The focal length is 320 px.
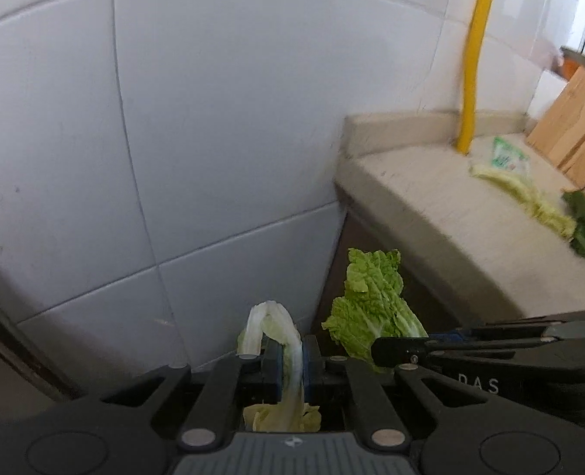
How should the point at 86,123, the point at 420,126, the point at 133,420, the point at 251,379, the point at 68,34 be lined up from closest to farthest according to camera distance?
1. the point at 133,420
2. the point at 251,379
3. the point at 68,34
4. the point at 86,123
5. the point at 420,126

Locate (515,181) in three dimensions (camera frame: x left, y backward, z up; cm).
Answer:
(-26.7, -31.7, 7.3)

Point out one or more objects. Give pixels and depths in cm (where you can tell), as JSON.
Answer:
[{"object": "tiled wall", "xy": [203, 138], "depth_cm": 23.9}, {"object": "knife block", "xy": [571, 125]}, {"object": "bench", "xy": [441, 208], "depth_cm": 28.2}, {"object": "yellow pipe", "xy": [474, 61], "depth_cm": 31.9}, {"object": "green wrapper", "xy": [507, 156], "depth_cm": 41.1}, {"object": "pale cabbage rib", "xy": [277, 330]}]

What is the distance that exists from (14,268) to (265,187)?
0.247 m

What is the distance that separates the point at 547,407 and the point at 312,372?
3.33 inches

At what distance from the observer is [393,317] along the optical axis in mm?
186

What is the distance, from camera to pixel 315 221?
1.278ft

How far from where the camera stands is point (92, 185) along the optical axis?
0.672ft

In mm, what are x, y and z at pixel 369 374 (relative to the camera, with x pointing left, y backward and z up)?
(-22, -85, -39)

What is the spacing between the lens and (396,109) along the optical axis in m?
0.337

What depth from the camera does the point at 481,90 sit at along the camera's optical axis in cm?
40.4

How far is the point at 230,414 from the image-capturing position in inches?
2.56

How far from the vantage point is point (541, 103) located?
1.709 feet

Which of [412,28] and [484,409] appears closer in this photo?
[484,409]

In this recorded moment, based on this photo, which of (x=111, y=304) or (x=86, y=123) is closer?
(x=86, y=123)

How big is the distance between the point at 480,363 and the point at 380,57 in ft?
0.934

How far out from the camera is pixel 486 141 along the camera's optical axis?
44.6 cm

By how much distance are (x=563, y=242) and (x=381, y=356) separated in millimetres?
299
